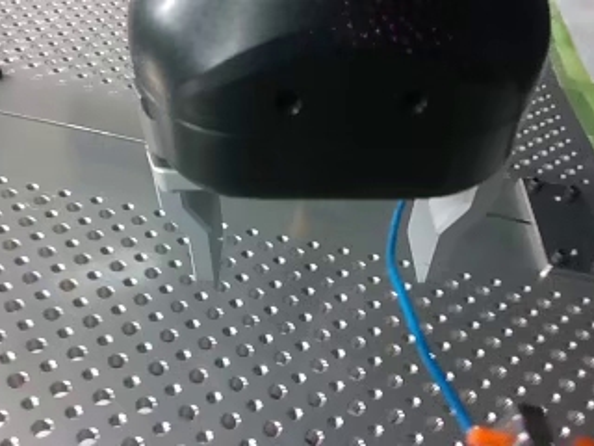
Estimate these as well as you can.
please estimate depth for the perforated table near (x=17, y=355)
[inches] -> Approximately 10.4 inches.
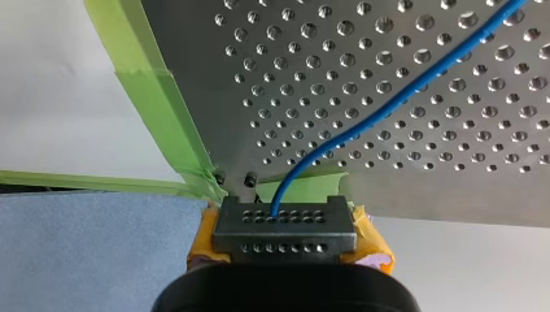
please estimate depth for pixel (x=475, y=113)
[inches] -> Approximately 9.5 inches.
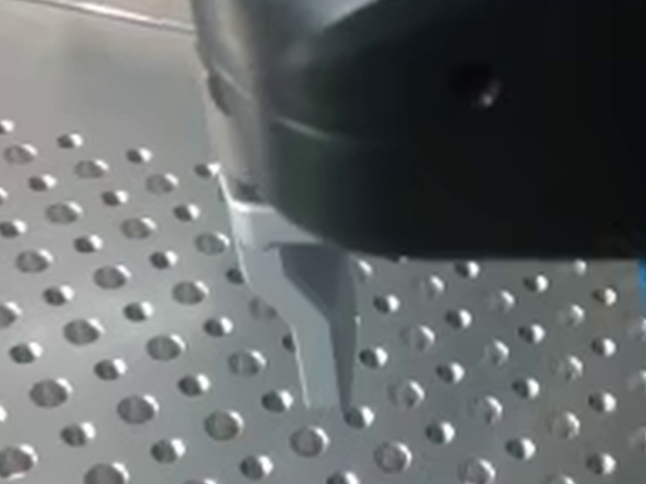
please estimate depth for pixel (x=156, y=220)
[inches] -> Approximately 11.5 inches.
